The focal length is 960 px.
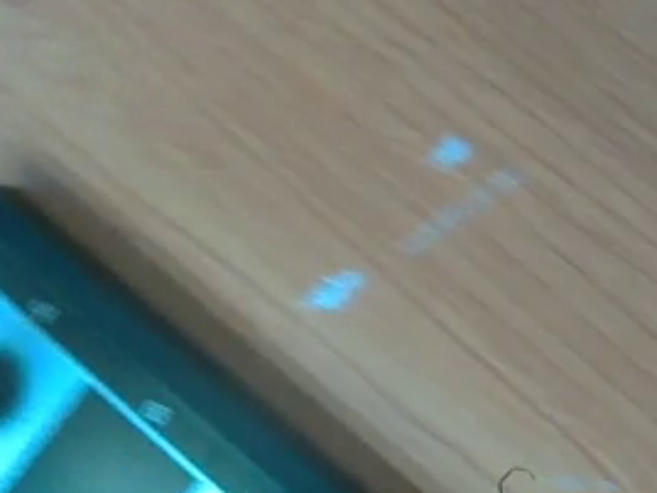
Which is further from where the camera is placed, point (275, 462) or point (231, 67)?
point (231, 67)

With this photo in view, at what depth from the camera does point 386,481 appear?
0.669 ft

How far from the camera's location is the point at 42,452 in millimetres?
202

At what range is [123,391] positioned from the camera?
199mm

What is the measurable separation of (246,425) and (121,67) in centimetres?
8.5

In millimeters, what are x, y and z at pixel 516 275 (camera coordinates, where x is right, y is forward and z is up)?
(39, 199, -6)

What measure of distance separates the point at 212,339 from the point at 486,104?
7.8 centimetres

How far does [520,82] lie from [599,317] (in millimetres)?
52

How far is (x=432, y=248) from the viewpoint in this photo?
0.203m

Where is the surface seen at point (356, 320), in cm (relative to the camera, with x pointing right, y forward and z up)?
(0.6, 20.6, -1.6)

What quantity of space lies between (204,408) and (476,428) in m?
0.056

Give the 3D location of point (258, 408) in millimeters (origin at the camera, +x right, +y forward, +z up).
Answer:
(-14, 210, -34)

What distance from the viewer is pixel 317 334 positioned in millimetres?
208

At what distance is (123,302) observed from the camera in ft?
0.668

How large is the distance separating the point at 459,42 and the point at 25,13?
0.099 metres

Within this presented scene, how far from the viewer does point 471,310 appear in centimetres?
20.1

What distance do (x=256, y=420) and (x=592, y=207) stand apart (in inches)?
3.20

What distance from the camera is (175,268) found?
0.705 ft

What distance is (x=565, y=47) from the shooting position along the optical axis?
0.650 feet
